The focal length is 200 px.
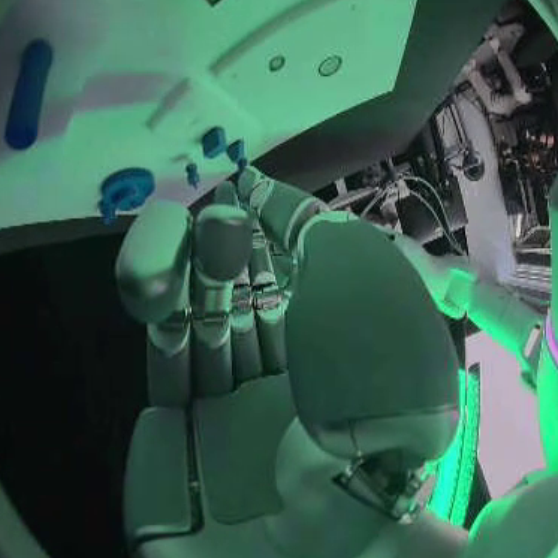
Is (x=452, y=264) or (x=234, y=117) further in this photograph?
(x=452, y=264)

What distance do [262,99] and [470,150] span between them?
5.335 feet

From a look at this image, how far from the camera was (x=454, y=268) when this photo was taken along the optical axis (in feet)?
1.205

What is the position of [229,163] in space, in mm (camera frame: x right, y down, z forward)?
(-70, -126, 257)

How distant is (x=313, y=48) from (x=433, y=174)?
59.4 cm

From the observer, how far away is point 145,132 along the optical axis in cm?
13.2

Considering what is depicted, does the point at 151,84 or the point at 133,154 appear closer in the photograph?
the point at 151,84

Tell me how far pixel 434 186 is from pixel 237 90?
63.7cm

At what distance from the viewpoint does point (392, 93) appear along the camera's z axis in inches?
7.91

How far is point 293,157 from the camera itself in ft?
1.089

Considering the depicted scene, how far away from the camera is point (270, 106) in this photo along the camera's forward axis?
167 mm

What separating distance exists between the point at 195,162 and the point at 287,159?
172 mm

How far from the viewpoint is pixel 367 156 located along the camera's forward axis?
0.466 meters

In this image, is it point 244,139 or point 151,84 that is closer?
point 151,84

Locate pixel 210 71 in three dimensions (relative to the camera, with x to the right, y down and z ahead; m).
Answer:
(-0.051, -0.114, 0.106)

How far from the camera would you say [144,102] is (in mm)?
105

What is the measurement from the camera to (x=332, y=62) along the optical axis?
0.128m
